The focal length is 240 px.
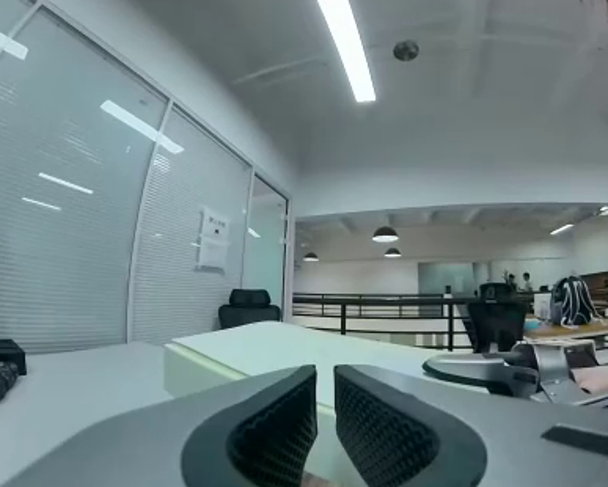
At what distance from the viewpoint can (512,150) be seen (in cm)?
231.2

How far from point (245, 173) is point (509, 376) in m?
2.456

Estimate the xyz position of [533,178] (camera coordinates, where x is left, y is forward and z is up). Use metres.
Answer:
(-2.817, 2.174, 0.850)

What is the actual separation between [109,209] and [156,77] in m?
0.957

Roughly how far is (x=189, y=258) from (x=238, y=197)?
80.7 cm

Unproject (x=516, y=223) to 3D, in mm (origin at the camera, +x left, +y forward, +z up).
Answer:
(-4176, 3716, 434)

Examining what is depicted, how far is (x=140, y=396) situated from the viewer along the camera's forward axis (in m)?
0.496

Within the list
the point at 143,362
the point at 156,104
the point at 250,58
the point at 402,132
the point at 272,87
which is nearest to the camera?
the point at 143,362

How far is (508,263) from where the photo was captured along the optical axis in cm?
366.8

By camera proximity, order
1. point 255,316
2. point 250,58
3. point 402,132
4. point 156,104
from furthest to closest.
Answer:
1. point 402,132
2. point 250,58
3. point 255,316
4. point 156,104

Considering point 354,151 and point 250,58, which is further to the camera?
point 354,151

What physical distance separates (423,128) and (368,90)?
1443mm

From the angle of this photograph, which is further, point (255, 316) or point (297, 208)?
point (297, 208)

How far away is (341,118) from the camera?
314.2 cm

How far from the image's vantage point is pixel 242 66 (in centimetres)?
216.0

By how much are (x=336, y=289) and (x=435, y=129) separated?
3414 mm

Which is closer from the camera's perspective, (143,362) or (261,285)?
(143,362)

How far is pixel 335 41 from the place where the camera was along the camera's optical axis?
143.3 cm

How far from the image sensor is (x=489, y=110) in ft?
8.112

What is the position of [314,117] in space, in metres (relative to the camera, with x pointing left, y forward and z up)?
(-0.139, 3.162, 1.792)

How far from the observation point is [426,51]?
1.903 meters

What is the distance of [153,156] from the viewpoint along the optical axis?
135.7cm

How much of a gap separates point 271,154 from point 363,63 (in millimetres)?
1487
